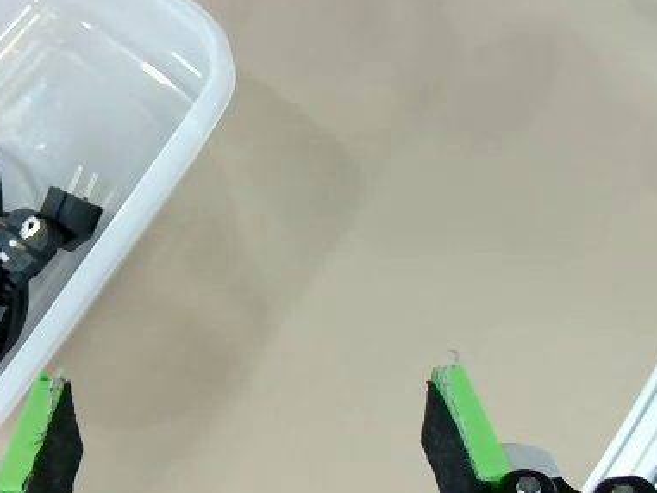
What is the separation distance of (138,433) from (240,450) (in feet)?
0.22

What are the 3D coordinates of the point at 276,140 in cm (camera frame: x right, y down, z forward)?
(-3.3, -6.9, 40.5)

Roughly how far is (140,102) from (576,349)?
1.121 ft

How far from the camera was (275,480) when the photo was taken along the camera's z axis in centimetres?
39.1

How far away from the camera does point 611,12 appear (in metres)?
0.43

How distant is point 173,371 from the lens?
1.284 feet

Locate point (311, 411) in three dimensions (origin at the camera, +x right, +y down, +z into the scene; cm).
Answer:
(-1.0, 10.6, 39.6)

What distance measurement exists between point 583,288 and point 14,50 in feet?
1.41

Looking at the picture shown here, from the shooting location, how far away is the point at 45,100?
389 millimetres

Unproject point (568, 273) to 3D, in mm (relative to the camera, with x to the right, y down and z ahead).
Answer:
(167, 19, 413)

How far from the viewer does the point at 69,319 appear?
0.30 metres

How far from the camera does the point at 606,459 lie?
21.86 inches

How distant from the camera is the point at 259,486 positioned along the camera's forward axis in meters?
0.39

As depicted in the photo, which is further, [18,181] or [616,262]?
[616,262]

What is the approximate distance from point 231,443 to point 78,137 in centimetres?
22.8

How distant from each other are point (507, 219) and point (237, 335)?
19.5 centimetres

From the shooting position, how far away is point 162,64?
38.6 cm

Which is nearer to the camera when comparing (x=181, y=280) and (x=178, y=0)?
(x=178, y=0)

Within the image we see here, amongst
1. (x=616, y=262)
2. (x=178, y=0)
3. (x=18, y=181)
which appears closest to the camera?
(x=178, y=0)

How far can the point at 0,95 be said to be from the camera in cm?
38.4

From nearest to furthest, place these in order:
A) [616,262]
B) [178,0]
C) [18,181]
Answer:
[178,0], [18,181], [616,262]

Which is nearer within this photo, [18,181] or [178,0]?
[178,0]

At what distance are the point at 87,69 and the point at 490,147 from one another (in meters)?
0.28
